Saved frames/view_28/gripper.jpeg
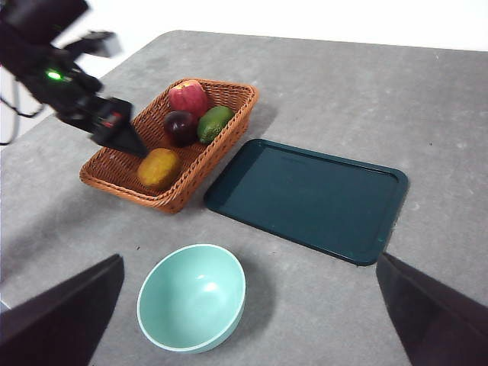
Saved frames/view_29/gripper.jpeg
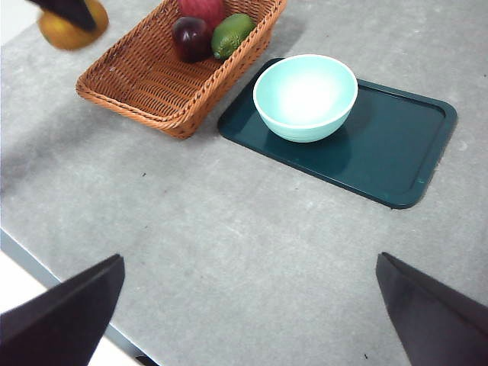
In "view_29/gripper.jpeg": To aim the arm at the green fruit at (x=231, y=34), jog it 0.026 m left and 0.090 m up.
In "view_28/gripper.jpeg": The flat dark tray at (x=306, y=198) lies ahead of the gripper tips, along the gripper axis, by 0.343 m.
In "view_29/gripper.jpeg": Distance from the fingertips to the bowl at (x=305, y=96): 0.363 m.
